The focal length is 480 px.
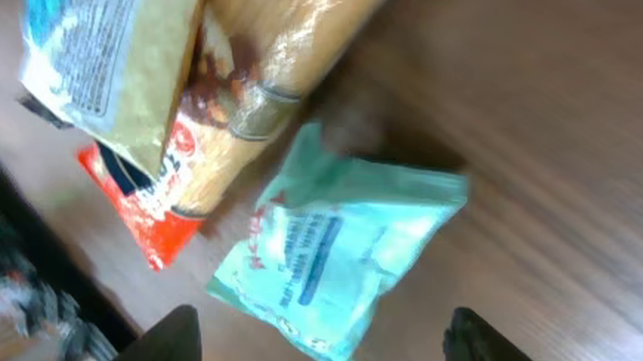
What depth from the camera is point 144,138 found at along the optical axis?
179 millimetres

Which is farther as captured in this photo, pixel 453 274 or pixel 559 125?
pixel 453 274

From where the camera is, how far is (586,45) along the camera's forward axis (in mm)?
138

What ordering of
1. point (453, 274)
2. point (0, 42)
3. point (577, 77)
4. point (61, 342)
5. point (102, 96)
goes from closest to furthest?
point (577, 77), point (102, 96), point (453, 274), point (0, 42), point (61, 342)

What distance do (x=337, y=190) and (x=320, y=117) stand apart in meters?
0.043

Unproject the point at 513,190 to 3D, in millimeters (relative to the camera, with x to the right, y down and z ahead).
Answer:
(67, 3, 168)

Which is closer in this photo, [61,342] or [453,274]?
[453,274]

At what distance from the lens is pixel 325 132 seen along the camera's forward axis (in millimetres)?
210

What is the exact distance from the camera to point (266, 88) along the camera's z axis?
18.3 cm

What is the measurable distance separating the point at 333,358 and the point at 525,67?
0.140 m

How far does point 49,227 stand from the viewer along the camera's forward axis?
47.2cm

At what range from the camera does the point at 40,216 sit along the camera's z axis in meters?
0.477

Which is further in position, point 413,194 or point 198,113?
point 198,113

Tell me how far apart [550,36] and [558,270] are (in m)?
0.081

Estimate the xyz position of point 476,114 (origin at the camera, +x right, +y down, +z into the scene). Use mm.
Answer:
(54, -23, 166)

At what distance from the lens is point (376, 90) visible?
186 mm

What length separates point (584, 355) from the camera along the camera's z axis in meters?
0.175

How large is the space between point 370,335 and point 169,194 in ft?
0.408

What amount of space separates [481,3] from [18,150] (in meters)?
0.450

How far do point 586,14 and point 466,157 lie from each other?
0.199ft

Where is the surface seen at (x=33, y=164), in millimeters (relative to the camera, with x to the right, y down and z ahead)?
(-264, -14, 437)

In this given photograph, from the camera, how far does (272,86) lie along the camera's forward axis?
0.598 ft

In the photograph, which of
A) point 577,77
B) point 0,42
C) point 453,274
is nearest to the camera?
point 577,77
